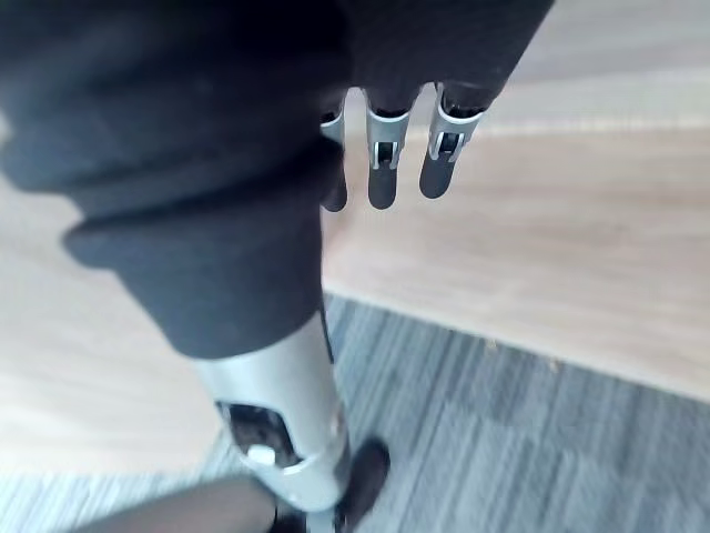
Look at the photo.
Q: how far away is pixel x=223, y=303 from the camera in this shot
Answer in mm.
A: 78 mm
Q: Which one is deeper in the image, pixel x=135, y=146 or pixel x=432, y=460?
A: Pixel x=432, y=460
Q: How far off is pixel x=273, y=324 from whoever took this picture? Answer in mm.
A: 88 mm
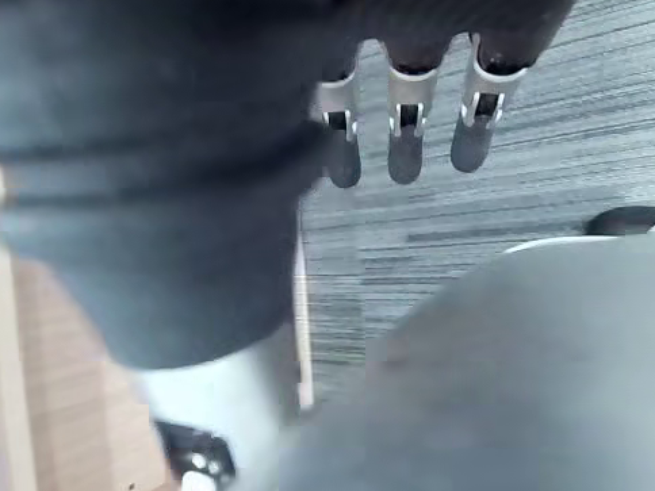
Q: how far away is pixel x=636, y=468 from the camera in this shot
Answer in mm.
A: 64 mm
Q: Which one is deeper in the image, pixel x=259, y=12 or pixel x=150, y=322?
A: Pixel x=150, y=322
Q: How far off is pixel x=517, y=410 from whoever took this picture? Answer in mm.
A: 76 mm
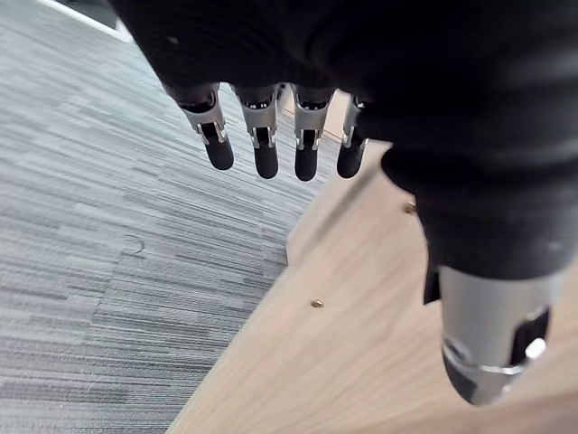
Q: how far away is pixel x=378, y=250 from the camera in this shot
Answer in mm.
A: 164 mm
Q: Which one is deeper in the image, pixel x=227, y=297 or pixel x=265, y=338?
A: Pixel x=227, y=297
Q: How far off is pixel x=206, y=297 from whoever took this picture? Answer in mm.
A: 909 mm
